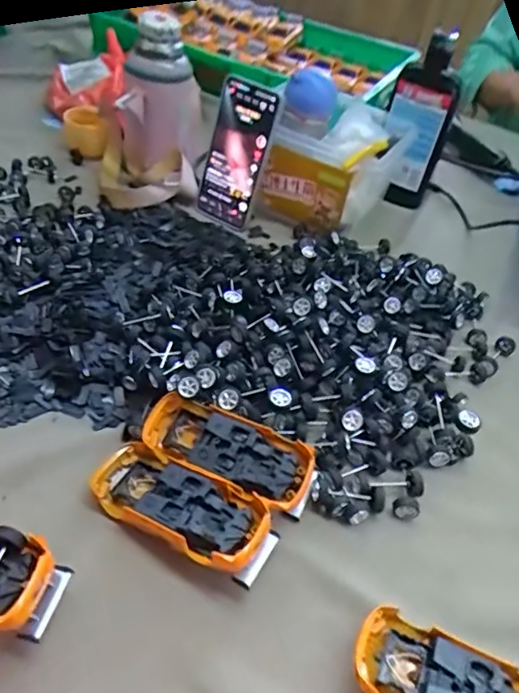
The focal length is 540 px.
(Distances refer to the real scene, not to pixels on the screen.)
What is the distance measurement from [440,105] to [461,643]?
22.92 inches

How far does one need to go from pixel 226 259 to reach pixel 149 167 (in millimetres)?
182

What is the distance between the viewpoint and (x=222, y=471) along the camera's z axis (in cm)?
39.5

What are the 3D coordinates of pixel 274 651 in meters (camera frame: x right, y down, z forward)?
(0.009, 0.186, 0.329)

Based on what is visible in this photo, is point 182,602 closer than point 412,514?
Yes

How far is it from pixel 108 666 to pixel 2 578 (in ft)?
0.268

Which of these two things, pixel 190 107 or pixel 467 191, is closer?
pixel 190 107

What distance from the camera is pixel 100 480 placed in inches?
15.24

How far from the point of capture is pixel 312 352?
18.66 inches

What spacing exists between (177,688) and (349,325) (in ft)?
1.060

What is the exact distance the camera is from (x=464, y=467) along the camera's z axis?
18.07 inches

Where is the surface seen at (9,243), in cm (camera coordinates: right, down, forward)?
(-25.5, -10.4, 54.9)

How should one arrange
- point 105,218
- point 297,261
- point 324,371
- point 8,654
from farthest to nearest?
point 105,218 → point 297,261 → point 324,371 → point 8,654

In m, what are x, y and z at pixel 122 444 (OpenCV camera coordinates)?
(-0.106, 0.076, 0.417)

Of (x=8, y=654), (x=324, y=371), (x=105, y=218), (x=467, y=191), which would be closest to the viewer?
(x=8, y=654)

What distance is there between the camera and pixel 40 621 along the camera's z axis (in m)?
0.313

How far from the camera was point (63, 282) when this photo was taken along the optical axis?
53.0 centimetres

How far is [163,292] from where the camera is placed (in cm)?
52.1

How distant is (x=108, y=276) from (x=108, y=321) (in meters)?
0.068

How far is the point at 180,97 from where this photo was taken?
1.971 feet

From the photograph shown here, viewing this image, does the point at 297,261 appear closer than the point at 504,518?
No

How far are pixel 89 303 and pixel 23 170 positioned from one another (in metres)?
0.241

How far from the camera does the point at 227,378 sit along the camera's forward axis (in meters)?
0.442
